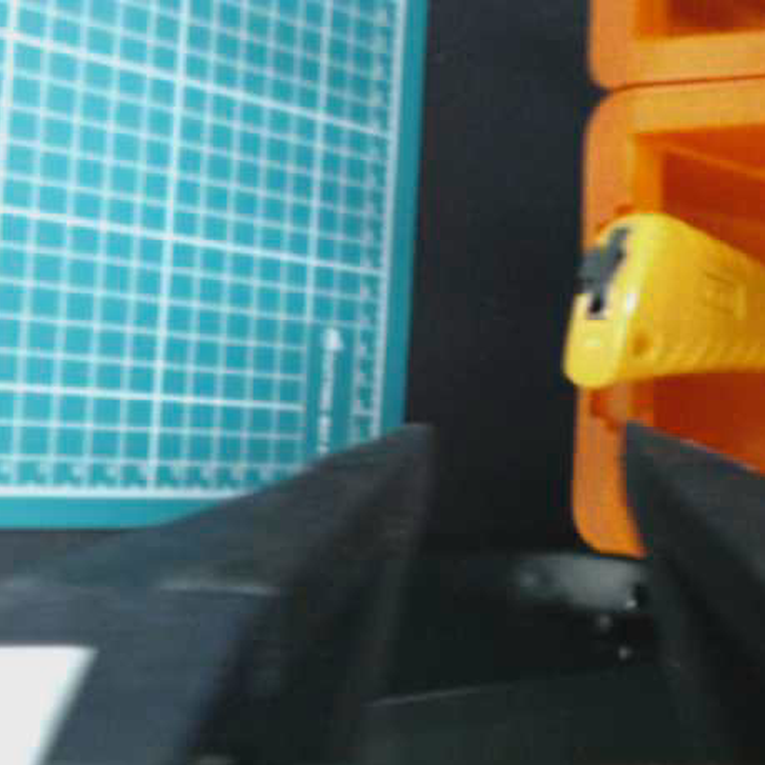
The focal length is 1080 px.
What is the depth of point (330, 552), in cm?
9.6
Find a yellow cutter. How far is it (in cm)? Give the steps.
Location: (687, 319)
Opposite edges: (683, 222), (688, 374)
Span in the image = sqrt((688 - 683)^2 + (374 - 222)^2) = 152 px
True span ≈ 3.3 cm
Depth = focal length * true span / span in the image = 1080 * 3.3 / 152 = 23.4 cm
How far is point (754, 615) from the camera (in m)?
0.104
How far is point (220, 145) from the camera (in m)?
0.337
